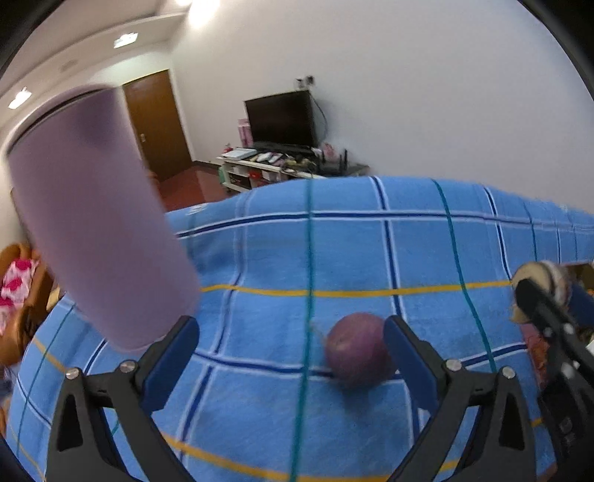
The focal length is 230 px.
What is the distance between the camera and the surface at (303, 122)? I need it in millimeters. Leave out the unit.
1418
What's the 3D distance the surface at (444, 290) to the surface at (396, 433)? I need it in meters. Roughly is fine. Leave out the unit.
0.14
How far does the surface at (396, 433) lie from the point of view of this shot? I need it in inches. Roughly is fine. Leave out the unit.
4
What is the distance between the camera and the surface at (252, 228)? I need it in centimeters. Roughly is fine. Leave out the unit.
24
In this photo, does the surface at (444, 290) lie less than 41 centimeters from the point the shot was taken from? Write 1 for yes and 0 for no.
1
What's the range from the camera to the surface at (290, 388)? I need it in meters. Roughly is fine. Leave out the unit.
0.14
